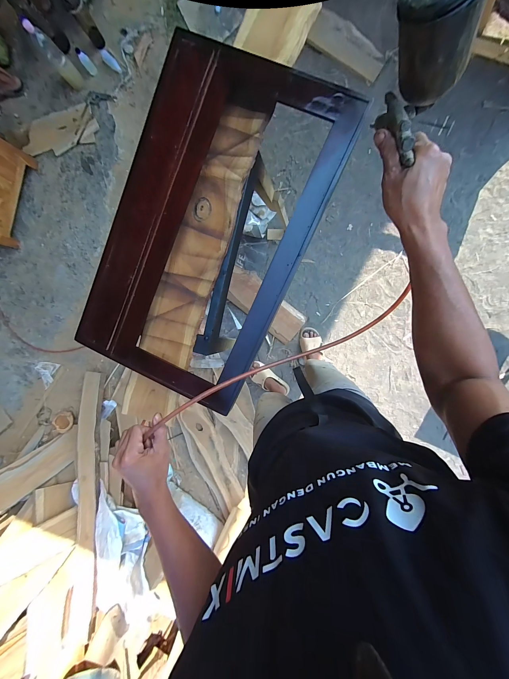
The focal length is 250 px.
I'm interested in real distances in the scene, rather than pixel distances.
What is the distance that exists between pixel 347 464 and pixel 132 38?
1917mm

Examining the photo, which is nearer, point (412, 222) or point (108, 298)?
point (412, 222)

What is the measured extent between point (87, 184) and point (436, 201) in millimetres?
1566

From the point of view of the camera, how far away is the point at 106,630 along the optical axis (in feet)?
3.568

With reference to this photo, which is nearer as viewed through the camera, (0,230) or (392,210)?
(392,210)

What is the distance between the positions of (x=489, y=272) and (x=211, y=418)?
164.5 cm

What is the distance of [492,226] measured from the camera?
1.196 metres

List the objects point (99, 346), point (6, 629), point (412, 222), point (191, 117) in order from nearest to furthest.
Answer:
point (412, 222)
point (191, 117)
point (99, 346)
point (6, 629)

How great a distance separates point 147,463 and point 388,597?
36.8 cm

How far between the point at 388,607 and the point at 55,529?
5.820 ft

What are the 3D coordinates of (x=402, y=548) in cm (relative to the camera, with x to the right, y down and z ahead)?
(10.4, 14.6, 17.2)

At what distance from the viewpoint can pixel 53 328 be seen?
1399 mm

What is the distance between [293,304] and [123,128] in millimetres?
1237

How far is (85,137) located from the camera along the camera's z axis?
1.216 meters

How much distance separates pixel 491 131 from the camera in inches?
46.23

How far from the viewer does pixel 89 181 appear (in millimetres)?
1260

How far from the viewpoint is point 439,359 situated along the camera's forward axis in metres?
0.354

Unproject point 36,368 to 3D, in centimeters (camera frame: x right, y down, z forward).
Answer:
(-127.1, 17.0, 143.4)

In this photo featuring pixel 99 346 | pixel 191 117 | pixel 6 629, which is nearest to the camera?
pixel 191 117

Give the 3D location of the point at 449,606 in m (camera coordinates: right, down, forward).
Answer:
(0.109, 0.149, 0.138)

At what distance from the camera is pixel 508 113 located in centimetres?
115.9

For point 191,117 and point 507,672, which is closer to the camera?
point 507,672

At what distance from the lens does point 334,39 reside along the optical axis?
116.8cm
